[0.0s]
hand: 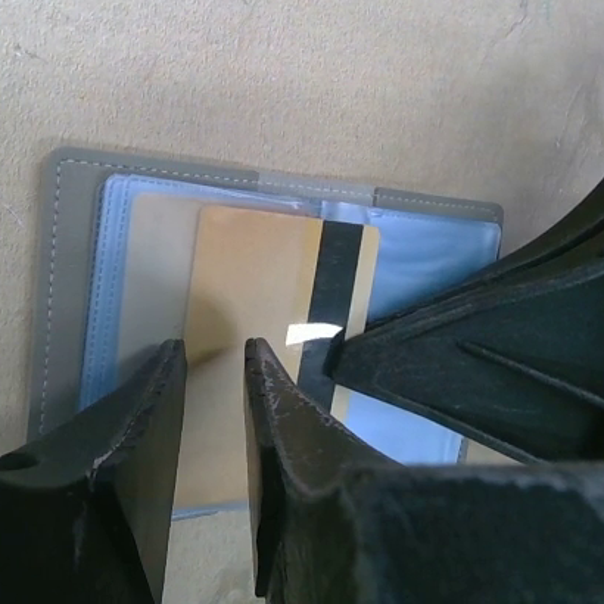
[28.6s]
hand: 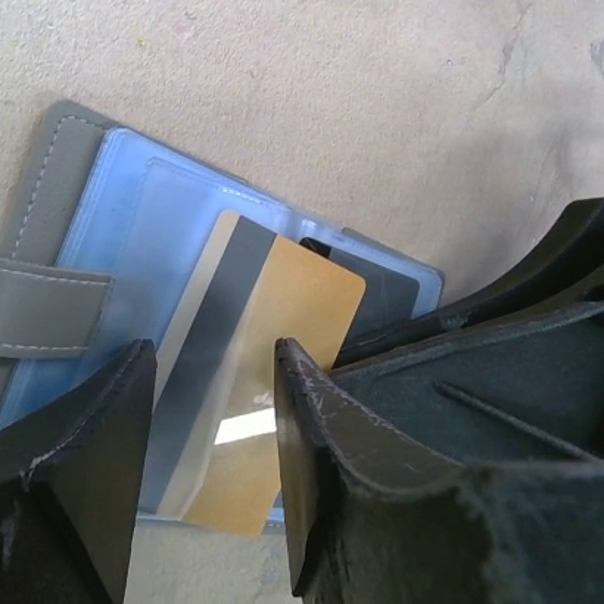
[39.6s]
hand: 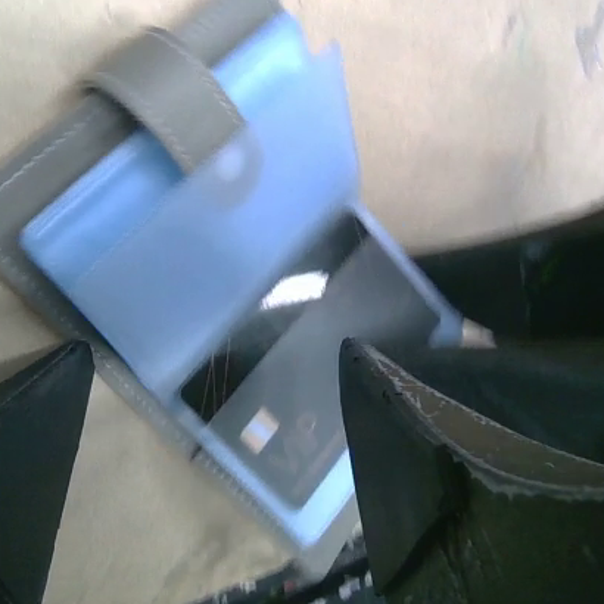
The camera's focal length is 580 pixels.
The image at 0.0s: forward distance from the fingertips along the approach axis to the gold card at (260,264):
2.5 centimeters
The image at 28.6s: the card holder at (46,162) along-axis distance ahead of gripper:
2.7 centimeters
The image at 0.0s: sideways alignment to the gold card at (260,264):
right: 1.3 centimeters
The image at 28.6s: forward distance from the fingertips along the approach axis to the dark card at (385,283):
4.2 centimeters
